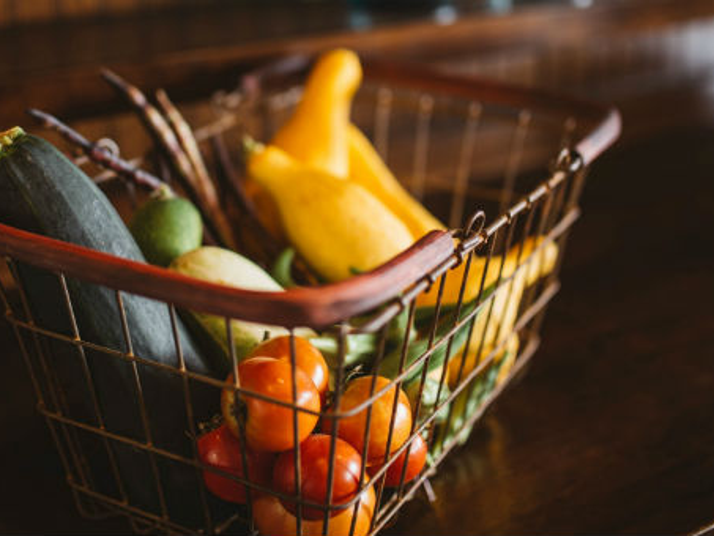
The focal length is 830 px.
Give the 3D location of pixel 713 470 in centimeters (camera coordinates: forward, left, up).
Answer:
(60, -26, -15)

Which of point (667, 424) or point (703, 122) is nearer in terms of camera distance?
point (667, 424)

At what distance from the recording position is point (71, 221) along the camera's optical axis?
448mm

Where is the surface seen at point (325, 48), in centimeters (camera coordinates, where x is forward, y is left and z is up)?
(89, 3, 24)

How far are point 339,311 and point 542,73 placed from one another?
1.26 meters

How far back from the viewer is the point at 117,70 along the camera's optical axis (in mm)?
780

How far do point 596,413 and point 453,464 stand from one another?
14cm

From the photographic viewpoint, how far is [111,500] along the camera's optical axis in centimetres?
51

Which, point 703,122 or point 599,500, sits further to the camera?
point 703,122

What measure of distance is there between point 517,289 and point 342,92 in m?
0.26

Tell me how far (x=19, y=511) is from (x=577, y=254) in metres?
0.66

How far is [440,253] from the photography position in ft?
1.28

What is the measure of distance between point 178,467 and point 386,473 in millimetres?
122

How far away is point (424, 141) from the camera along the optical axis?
4.33 feet

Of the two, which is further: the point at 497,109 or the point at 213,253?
the point at 497,109

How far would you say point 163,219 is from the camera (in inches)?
22.0

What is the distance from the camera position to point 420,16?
3.36ft

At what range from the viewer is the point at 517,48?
3.49 ft

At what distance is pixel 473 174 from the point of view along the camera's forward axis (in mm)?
1294

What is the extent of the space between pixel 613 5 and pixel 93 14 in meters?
0.70

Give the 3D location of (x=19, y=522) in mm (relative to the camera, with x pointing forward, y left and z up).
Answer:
(554, 221, -167)

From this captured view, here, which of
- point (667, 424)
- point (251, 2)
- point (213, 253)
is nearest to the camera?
point (213, 253)

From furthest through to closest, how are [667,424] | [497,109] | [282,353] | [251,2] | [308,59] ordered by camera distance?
[497,109]
[251,2]
[308,59]
[667,424]
[282,353]
